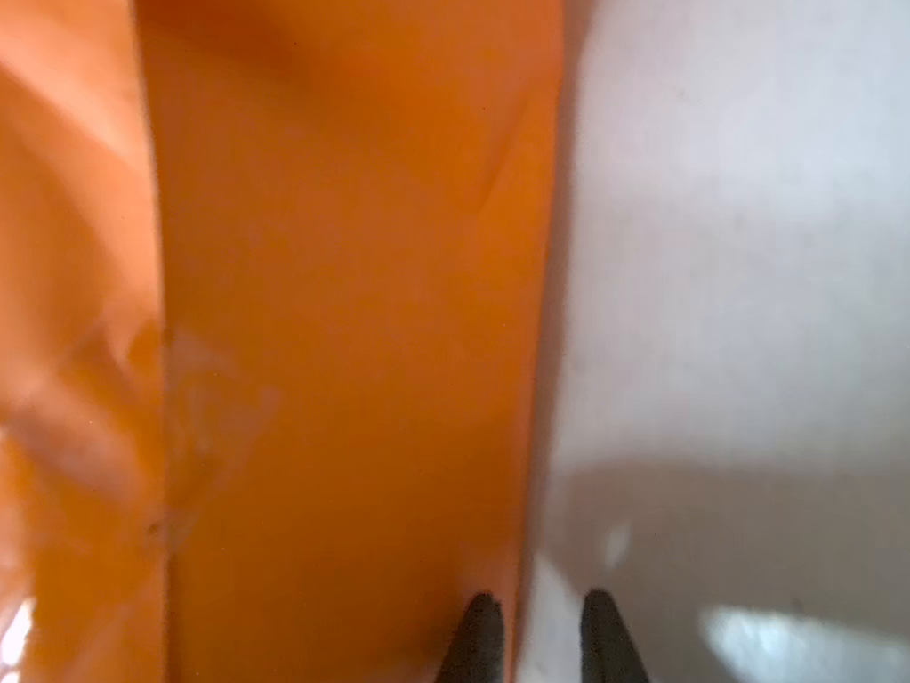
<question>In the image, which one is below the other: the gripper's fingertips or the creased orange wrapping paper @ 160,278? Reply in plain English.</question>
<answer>In the image, the gripper's fingertips are below the creased orange wrapping paper @ 160,278.</answer>
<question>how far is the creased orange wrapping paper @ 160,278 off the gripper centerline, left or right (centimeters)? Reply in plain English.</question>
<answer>Laterally, the creased orange wrapping paper @ 160,278 lies away from the gripper tips by 4.0cm to the left.</answer>
